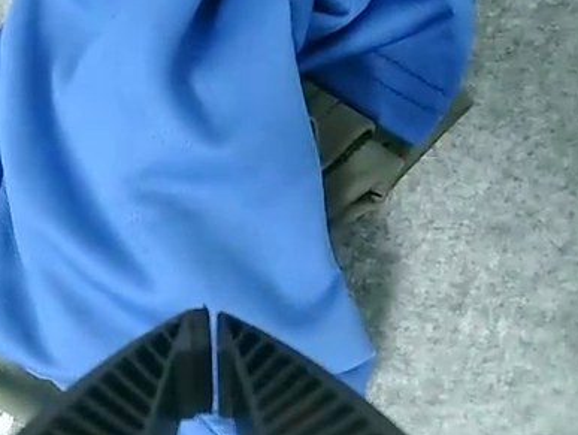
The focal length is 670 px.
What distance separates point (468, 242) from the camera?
240 millimetres

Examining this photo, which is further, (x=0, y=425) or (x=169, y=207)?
(x=0, y=425)

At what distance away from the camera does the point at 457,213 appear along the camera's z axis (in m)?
0.238

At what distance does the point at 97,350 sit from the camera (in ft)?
0.594

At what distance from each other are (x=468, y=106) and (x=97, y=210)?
0.420 feet

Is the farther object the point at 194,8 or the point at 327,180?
the point at 327,180

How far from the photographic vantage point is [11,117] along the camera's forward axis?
0.171 m

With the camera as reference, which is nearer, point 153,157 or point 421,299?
point 153,157

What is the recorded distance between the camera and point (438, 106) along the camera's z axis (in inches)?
7.79

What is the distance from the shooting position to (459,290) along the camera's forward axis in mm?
243

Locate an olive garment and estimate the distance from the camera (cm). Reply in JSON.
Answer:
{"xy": [366, 160], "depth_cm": 20.3}

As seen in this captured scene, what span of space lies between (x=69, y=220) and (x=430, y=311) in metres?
0.134

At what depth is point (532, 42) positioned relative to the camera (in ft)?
0.749

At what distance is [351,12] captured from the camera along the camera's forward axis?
188 mm

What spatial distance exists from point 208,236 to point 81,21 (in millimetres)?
64

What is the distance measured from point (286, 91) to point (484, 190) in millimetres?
103

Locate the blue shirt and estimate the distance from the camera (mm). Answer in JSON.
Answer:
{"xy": [147, 121], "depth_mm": 153}

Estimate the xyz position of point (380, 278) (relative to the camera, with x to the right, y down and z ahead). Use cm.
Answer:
(3.2, 2.2, 24.3)

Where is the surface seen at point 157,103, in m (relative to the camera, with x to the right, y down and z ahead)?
(-0.030, -0.026, 0.151)
